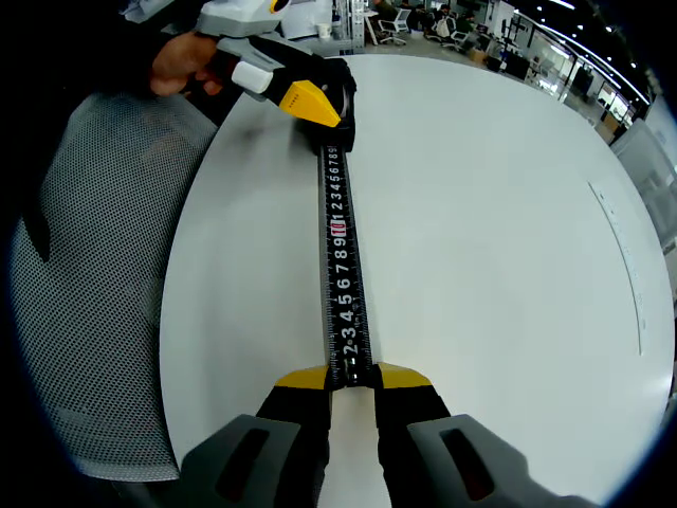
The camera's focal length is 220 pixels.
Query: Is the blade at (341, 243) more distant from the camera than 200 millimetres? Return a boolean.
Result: False
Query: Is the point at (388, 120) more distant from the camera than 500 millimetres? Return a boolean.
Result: False
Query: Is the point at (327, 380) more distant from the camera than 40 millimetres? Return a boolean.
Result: True
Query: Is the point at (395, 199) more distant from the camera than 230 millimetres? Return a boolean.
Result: False
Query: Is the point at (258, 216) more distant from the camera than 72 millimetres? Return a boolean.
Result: True
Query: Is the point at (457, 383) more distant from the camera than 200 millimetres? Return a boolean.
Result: False
